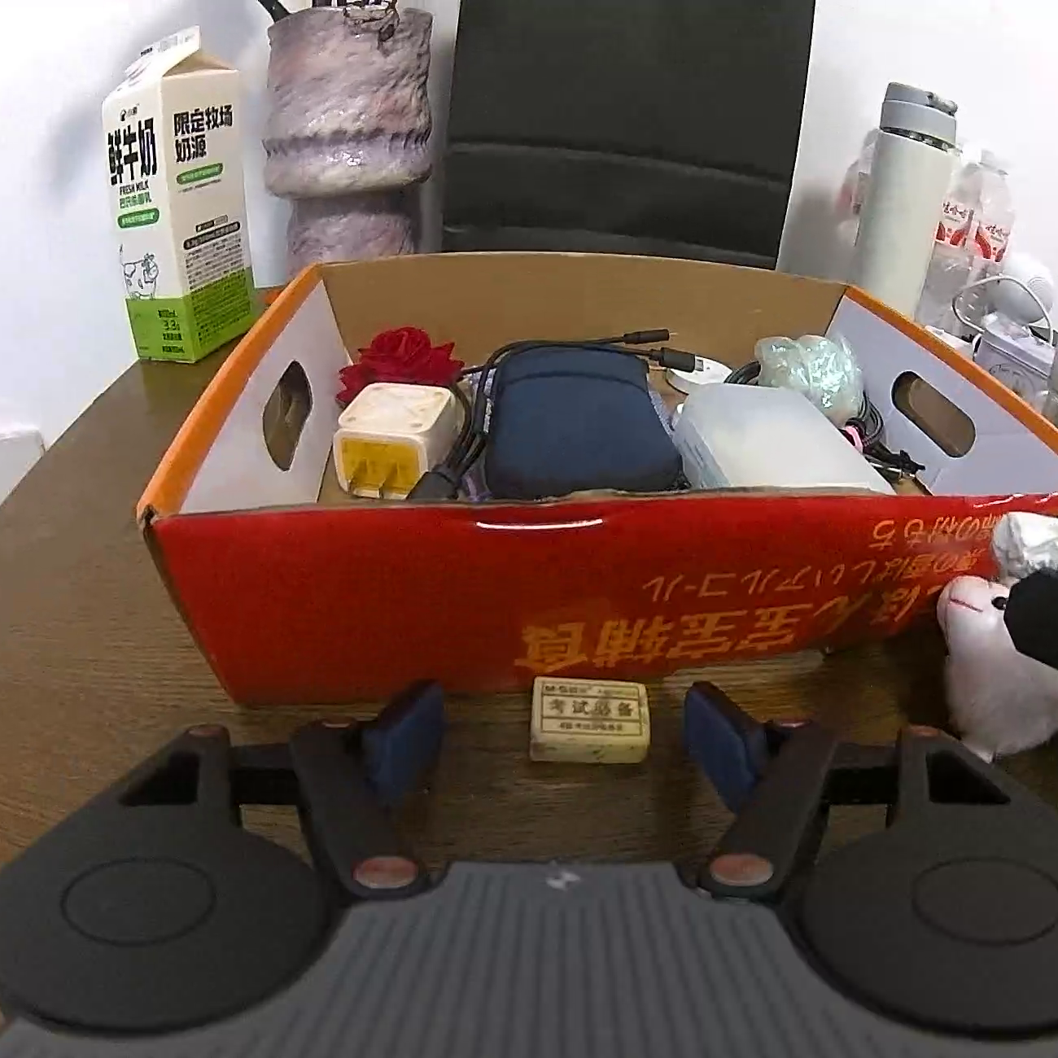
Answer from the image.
Suppose the pink vase doesn't move. Would the plush toy have to travel farther from the camera or closer to the camera to reach it? Answer: farther
Toward which side of the frame must the plush toy be moved to get to the milk carton at (175, 203)? Say left or right. Answer: left
In the picture, would the white plug adapter be moved right or left to get to the milk carton at (175, 203)? Answer: left
Which is it for the red cardboard box at (426, 585) to reach the white plug adapter: farther from the camera, or closer to it? Answer: farther
Does the small eraser measure narrower than 0.059 meters? Answer: yep
Assuming the camera doesn't move, which way should the pink vase be pushed sideways so it sits in the horizontal centre of the image? Answer: right
For a robot that picked up the small eraser, which way would it carry it to reach the white plug adapter, left or right in the frame? Answer: left
